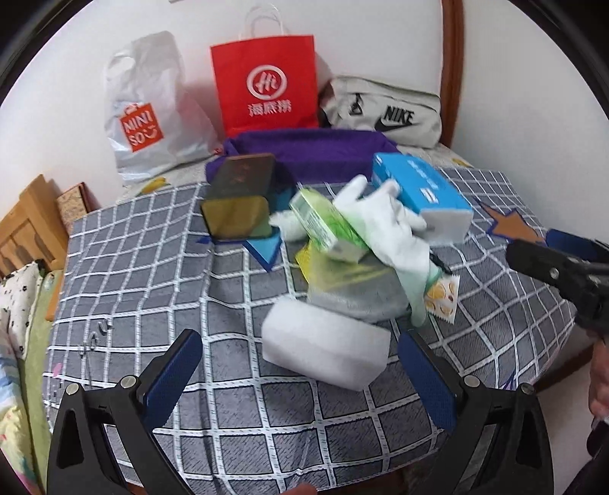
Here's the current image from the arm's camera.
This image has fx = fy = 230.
If the goal is to get the Miniso bag at 149,110 nearer the photo's vertical midline, should I tap its left or right side?
Answer: left
A caption banner slides in from one edge of the photo. From which edge, top or bottom, must it come to cover the green pack at 324,225 before the white foam block at 327,343?
Answer: top
